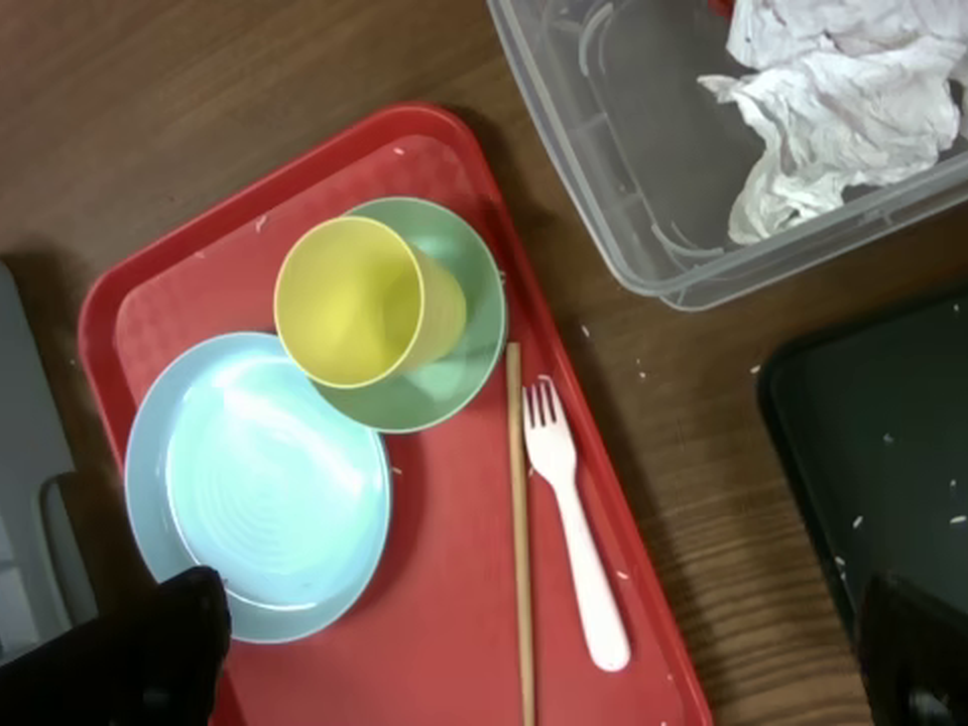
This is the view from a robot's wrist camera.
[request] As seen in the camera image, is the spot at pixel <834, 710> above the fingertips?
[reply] No.
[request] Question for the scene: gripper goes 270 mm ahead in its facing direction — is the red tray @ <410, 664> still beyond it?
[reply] No.
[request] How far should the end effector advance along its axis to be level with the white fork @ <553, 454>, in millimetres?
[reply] 228
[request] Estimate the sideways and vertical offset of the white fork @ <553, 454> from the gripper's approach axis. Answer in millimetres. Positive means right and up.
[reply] (6, -120)
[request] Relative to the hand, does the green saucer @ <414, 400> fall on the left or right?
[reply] left
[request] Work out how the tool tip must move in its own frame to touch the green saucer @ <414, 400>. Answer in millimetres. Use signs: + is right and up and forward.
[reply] (-67, -88, 228)
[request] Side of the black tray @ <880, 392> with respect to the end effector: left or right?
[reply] right
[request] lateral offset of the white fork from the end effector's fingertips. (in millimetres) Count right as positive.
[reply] 6
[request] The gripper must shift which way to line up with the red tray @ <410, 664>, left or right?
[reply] left
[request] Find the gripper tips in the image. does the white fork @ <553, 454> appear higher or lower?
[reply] Higher.
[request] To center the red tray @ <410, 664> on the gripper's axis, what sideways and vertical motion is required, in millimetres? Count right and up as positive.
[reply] (-78, -251)
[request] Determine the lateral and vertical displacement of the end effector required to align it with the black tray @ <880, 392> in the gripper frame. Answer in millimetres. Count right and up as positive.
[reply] (166, -76)
